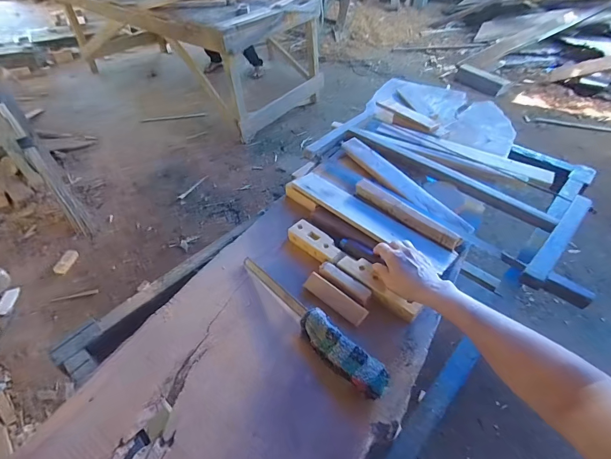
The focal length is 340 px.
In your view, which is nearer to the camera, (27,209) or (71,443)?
(71,443)

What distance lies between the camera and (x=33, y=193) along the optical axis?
1.915 metres

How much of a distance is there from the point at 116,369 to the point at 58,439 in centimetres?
10.2

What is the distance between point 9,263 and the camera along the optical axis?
155.2 centimetres

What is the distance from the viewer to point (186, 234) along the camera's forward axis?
169.9 cm

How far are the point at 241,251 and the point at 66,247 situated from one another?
1.389m

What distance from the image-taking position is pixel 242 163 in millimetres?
2136

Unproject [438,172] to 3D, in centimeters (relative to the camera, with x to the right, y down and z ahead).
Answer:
(31.4, -13.5, 80.7)

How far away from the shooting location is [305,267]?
0.650 meters

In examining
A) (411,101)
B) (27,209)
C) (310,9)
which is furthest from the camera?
(310,9)

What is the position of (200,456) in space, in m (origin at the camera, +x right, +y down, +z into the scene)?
(-0.138, 0.299, 0.452)

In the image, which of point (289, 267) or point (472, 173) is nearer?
point (289, 267)

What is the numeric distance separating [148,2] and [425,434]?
2.810 m

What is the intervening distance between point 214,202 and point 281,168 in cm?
49.1

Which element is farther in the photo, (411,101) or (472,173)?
(411,101)

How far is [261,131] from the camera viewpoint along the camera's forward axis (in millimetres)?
2384

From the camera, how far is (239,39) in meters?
1.876

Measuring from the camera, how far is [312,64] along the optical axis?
2.562 meters

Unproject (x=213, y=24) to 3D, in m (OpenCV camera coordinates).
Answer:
(-0.531, -1.177, 1.966)

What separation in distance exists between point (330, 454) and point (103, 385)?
34.5 cm

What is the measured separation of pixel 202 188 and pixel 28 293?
36.51 inches

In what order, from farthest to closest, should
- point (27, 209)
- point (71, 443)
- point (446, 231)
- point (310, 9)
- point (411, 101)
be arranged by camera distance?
point (310, 9) → point (27, 209) → point (411, 101) → point (446, 231) → point (71, 443)

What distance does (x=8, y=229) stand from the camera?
1715 millimetres
